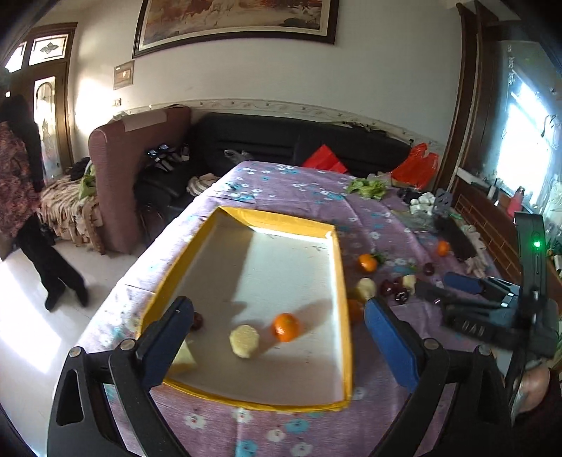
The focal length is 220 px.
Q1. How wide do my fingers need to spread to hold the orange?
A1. 3.4 centimeters

